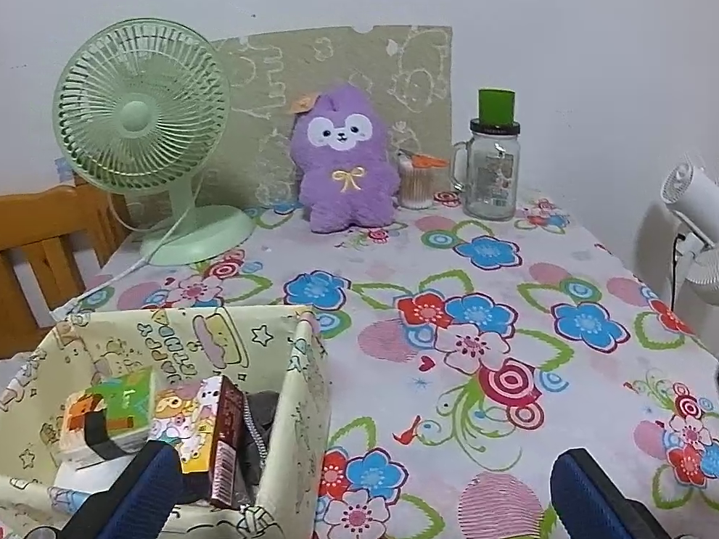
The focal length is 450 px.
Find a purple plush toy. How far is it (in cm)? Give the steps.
Pixel: (344, 169)
Endpoints: (300, 168), (388, 149)
Span in the image = sqrt((388 - 300)^2 + (168 - 149)^2) = 90 px
True span ≈ 12.7 cm
Depth = focal length * true span / span in the image = 450 * 12.7 / 90 = 63.5 cm
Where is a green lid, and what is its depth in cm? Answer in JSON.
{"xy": [496, 108], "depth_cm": 54.2}
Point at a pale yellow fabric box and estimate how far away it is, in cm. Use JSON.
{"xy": [279, 464], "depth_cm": 18.3}
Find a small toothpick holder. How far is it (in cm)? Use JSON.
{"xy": [417, 180], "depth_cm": 64.0}
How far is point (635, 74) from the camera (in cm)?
63.2
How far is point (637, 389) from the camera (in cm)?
32.8
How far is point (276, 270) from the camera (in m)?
0.528
